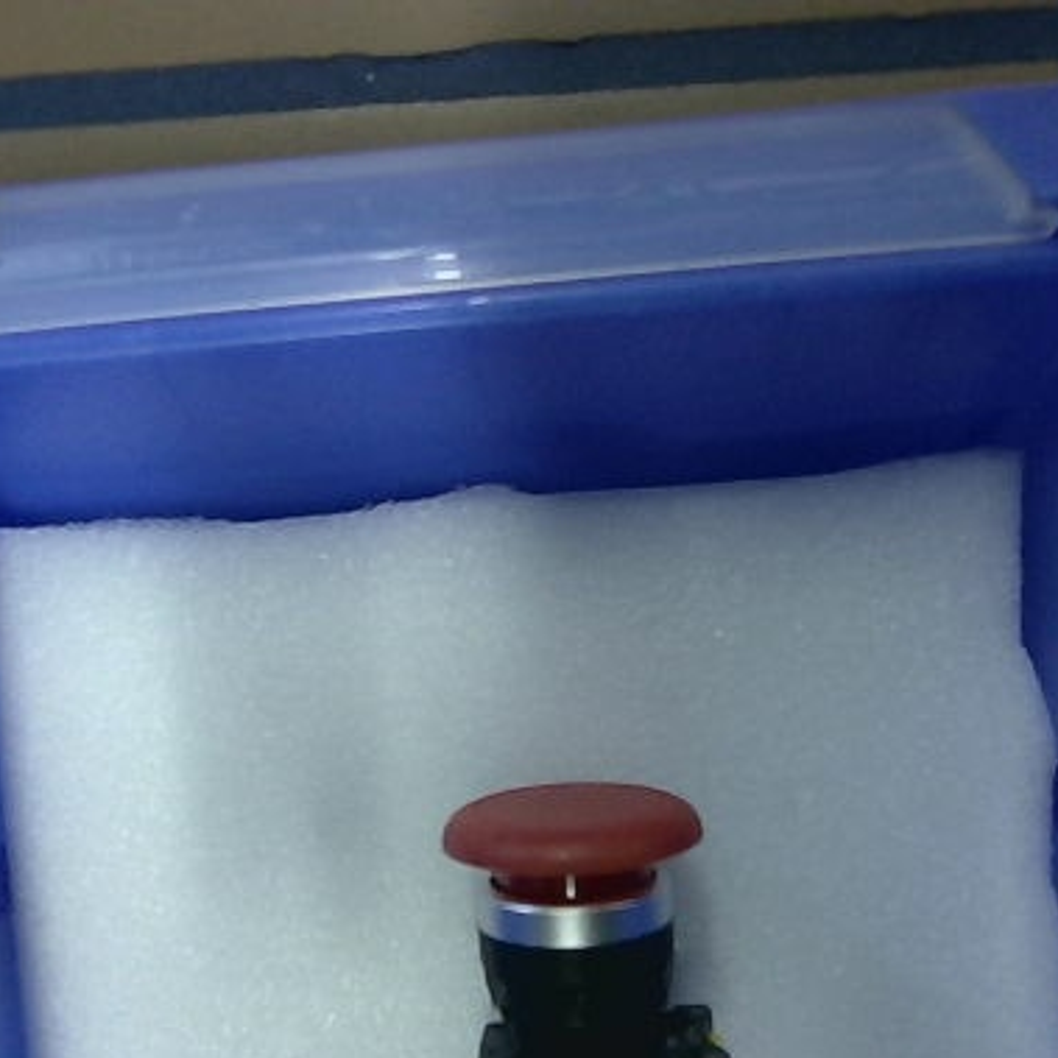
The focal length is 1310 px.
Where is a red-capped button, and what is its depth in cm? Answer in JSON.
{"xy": [570, 830], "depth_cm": 19.7}
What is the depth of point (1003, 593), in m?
0.216
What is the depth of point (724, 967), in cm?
22.1
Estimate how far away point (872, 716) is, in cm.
21.7
